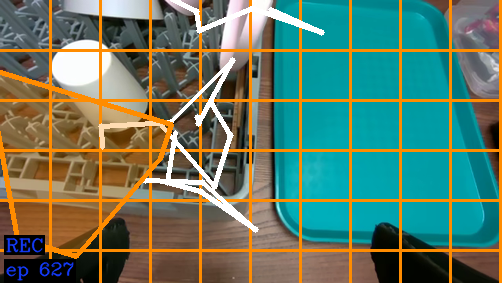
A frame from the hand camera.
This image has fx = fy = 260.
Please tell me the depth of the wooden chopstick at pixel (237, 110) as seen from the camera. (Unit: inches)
13.2 inches

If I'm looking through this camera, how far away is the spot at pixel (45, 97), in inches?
13.9 inches

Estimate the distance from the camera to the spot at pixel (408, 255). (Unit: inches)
2.9 inches

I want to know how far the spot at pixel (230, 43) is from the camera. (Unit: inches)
14.6 inches

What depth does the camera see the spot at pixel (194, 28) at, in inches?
15.7 inches

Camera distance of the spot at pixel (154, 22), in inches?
15.0 inches

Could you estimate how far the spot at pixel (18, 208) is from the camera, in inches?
11.9 inches

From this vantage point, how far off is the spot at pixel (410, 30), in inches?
17.7 inches

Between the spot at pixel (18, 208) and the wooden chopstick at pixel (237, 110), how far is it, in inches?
11.4 inches

